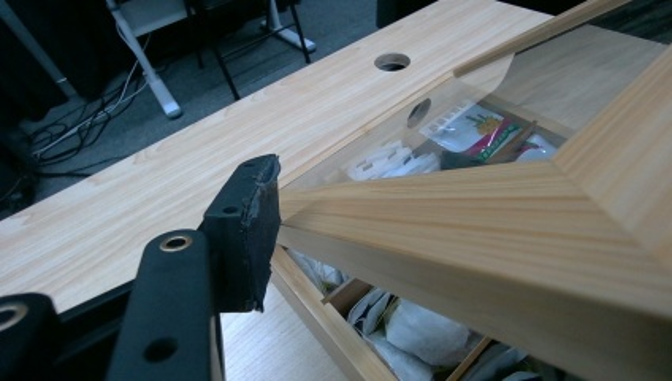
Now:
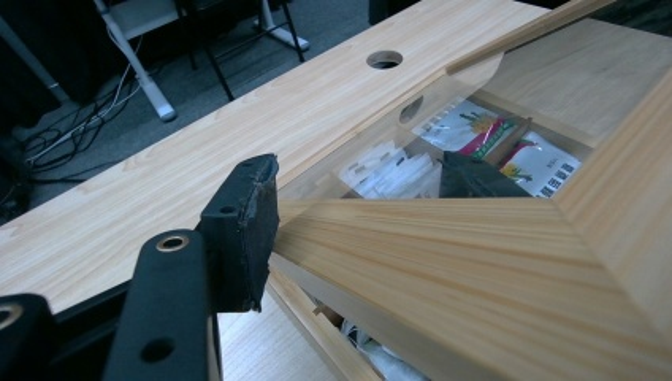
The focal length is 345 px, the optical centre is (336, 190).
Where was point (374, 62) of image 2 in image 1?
[382, 64]
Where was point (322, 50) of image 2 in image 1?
[329, 51]
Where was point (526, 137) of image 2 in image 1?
[531, 140]
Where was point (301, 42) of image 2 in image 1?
[308, 43]
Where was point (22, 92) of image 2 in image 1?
[31, 86]
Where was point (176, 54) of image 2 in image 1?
[184, 52]
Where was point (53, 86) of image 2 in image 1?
[60, 81]
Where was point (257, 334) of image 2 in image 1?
[263, 324]
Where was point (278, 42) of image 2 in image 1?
[284, 42]
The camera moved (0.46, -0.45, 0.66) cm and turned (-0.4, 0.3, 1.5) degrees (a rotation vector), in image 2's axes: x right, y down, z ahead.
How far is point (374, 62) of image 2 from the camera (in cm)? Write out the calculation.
Match in image 1: (382, 64)
Lens distortion: small
With the camera's turn undone = (382, 64) rotated by (0.4, -0.3, -1.5) degrees = (377, 60)
Disparity in x = 377 − 374 = 3 px, too small to triangulate
Depth by eye ≈ 47.6 cm
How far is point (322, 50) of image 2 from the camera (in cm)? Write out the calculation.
Match in image 1: (329, 51)
Lens distortion: small
With the camera's turn undone = (329, 51) rotated by (0.4, -0.3, -1.5) degrees = (323, 48)
Disparity in y = 48 − 50 = -2 px, too small to triangulate
Depth by eye ≈ 183.0 cm
